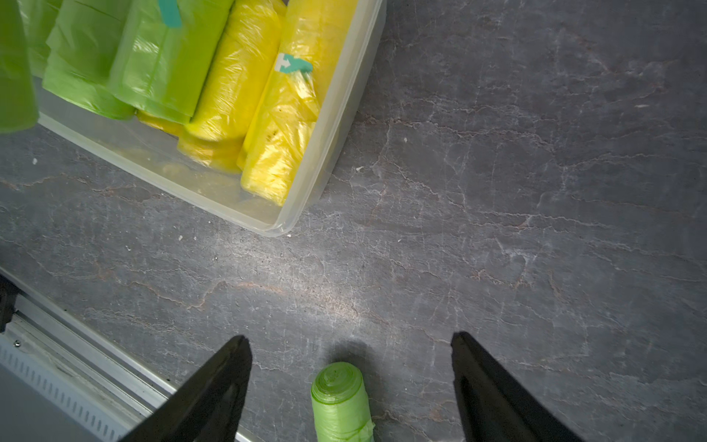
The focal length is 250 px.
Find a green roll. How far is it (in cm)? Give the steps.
Location: (340, 398)
Opposite edges: (312, 407), (368, 400)
Size in pixels = sqrt((368 - 312)**2 + (407 - 400)**2) = 56 px
Physical size ~ 4.9 cm
Depth = focal length * physical size / size in pixels = 250 * 4.9 / 56 = 21.9 cm
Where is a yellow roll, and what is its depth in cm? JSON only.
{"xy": [317, 20], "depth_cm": 14.1}
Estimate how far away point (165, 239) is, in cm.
28.3
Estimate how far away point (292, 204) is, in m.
0.149
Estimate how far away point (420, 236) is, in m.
0.228
